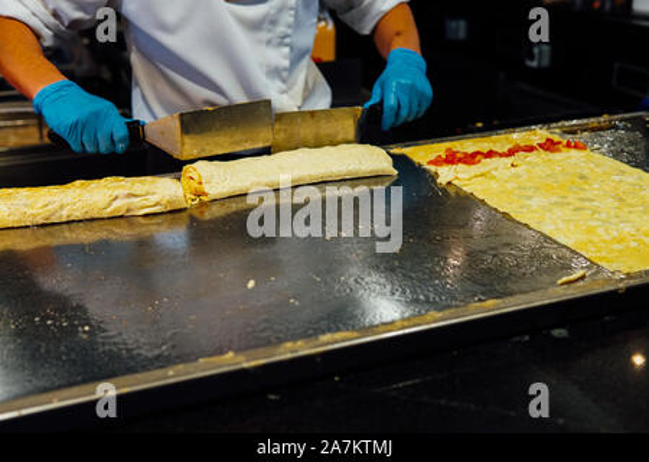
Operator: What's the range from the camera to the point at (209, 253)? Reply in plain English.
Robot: Relative to the camera, the point at (209, 253) sits at a depth of 1.25 meters.
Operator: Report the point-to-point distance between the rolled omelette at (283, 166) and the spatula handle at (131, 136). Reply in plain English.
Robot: A string stretched from the rolled omelette at (283, 166) to the spatula handle at (131, 136) would measure 0.23 meters.
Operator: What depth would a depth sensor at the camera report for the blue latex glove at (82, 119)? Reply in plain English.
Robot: The depth of the blue latex glove at (82, 119) is 1.36 meters.
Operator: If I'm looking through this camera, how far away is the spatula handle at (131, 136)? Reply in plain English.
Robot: In this image, the depth of the spatula handle at (131, 136) is roughly 1.40 meters.
